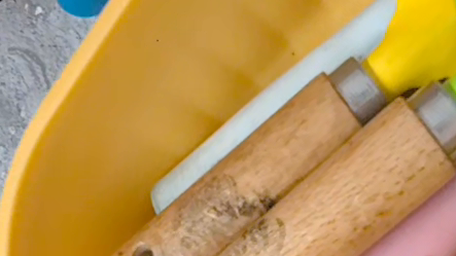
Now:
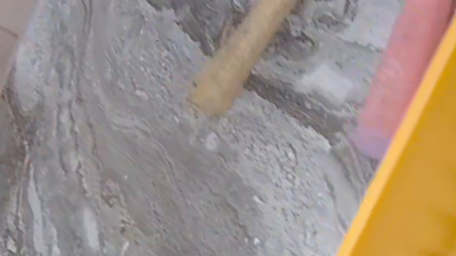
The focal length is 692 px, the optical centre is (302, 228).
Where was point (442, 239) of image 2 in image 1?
[250, 53]
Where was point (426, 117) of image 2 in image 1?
out of view
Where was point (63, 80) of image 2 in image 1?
out of view
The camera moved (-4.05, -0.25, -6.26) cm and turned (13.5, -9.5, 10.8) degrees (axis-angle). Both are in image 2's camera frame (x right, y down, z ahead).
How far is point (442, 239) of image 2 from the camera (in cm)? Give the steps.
Same point in image 1: (250, 53)
Lens distortion: small, but non-square pixels can throw off triangulation
Depth ~ 27.1 cm
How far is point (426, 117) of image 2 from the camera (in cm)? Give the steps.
Same point in image 1: out of view, so can't triangulate
Depth ~ 24.1 cm
